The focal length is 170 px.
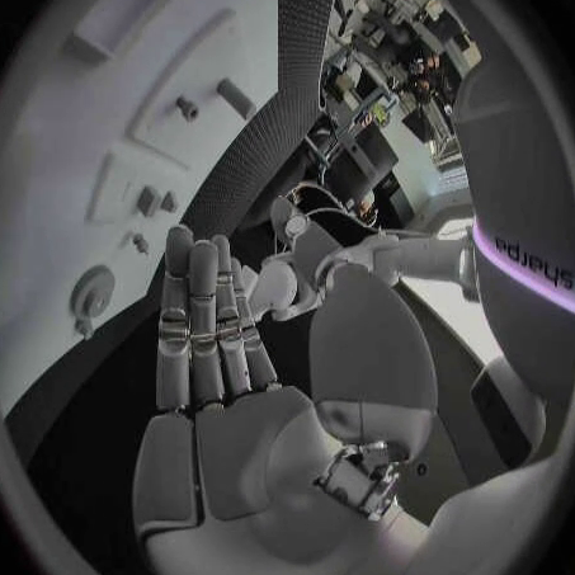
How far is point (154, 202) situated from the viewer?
0.428 ft

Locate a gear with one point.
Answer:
[94, 292]

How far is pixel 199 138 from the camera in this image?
0.15 meters

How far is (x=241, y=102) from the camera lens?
0.12 m

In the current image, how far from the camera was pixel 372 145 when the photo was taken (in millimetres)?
935

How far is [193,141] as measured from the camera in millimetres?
145

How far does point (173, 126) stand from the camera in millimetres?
107

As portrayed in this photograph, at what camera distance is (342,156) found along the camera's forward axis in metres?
1.00
